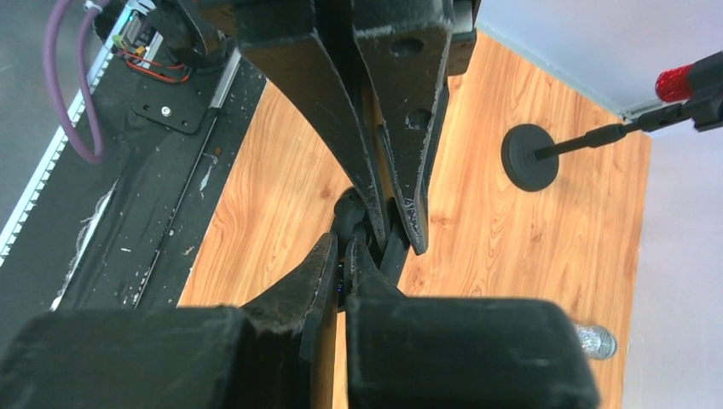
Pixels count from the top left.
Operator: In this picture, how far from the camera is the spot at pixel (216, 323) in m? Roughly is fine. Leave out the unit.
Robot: 0.03
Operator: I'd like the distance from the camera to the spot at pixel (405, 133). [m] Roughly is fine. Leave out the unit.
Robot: 0.12
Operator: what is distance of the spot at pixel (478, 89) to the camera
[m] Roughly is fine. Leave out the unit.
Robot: 0.57
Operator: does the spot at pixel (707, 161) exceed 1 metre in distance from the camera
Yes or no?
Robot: No.
